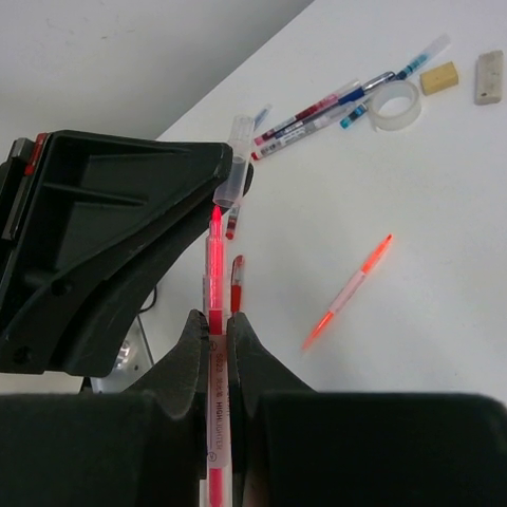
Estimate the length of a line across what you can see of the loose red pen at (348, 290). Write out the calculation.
Actual size ≈ 13.6 cm
Opposite edges: (302, 348), (392, 236)
Apparent size = √((392 - 302)² + (348 - 236)²) = 144 px
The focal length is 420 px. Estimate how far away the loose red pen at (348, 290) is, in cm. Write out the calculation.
Depth = focal length × actual size / apparent size = 420 × 13.6 / 144 = 39.7 cm
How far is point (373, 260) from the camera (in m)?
0.391
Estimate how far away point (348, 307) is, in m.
0.391
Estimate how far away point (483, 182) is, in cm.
37.0
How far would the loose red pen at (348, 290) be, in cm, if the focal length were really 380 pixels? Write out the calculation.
Depth = focal length × actual size / apparent size = 380 × 13.6 / 144 = 35.9 cm
